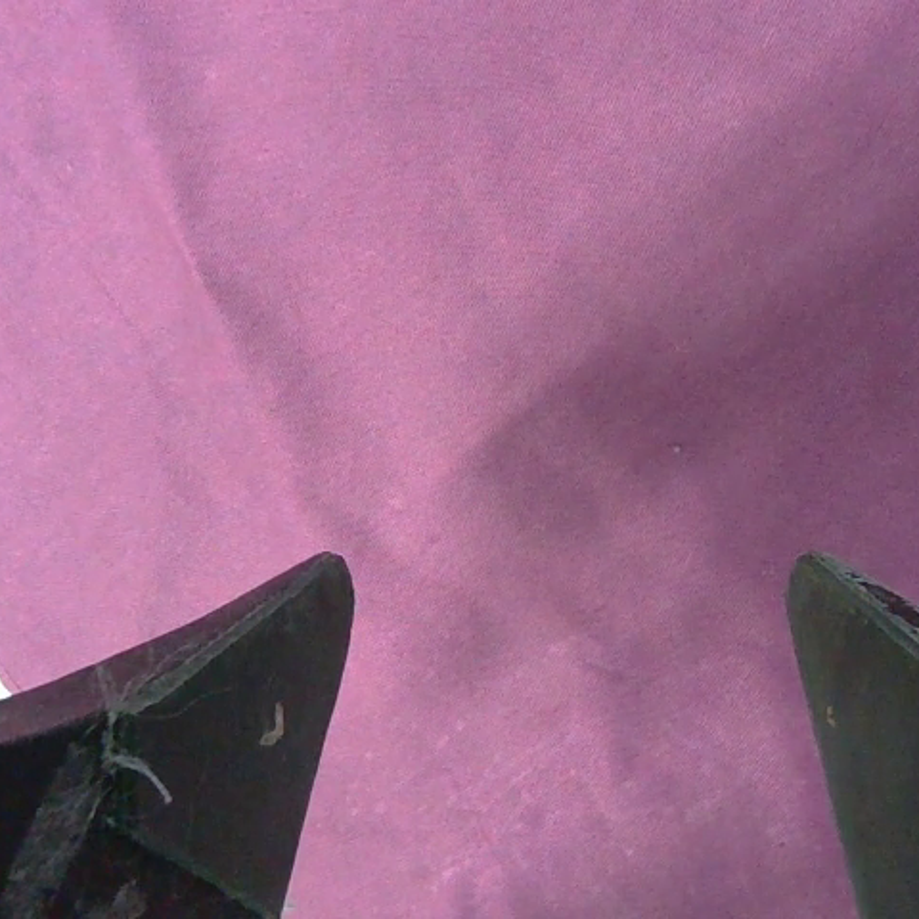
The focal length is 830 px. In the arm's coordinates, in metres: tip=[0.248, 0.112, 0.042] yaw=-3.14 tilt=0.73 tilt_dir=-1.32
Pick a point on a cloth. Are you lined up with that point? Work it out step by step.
Cloth: pixel (567, 305)
Where the gripper would land if lowered vertically: (606, 521)
Error right in the image ≈ -0.008 m
Error up in the image ≈ 0.048 m
Image right, in the arm's axes = (cos(yaw), sin(yaw)) = (cos(-3.14), sin(-3.14)) = (-1.000, -0.002)
Image up, in the arm's axes = (-sin(yaw), cos(yaw)) = (0.002, -1.000)
Move = error right × image right + error up × image up = -0.008 × (-1.000, -0.002) + 0.048 × (0.002, -1.000) = (0.008, -0.048) m
Target = tip + move = (0.248, 0.112) + (0.008, -0.048) = (0.256, 0.064) m
Length of the move = √(0.008² + (-0.048)²) = 0.049 m
Lined up (within 0.02 m)? 0.049 ≥ 0.02, so no
